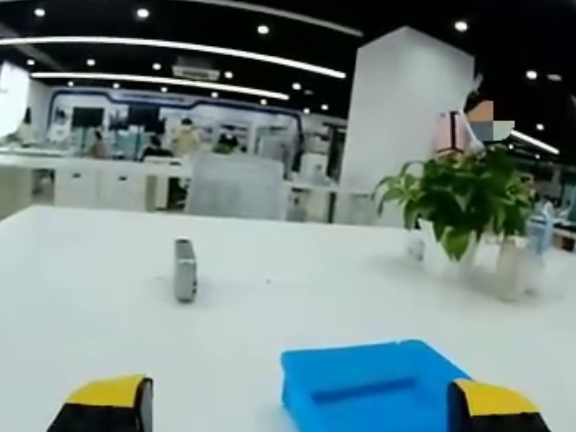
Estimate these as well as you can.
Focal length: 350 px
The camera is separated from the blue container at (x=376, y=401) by 0.32m.
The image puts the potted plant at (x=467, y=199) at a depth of 0.65m.
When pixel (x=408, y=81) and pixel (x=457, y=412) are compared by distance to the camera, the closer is pixel (x=457, y=412).
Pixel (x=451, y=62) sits 3.01m from the camera.
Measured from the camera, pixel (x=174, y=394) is 0.30m away.
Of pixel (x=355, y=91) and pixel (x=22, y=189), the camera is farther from pixel (x=355, y=91).
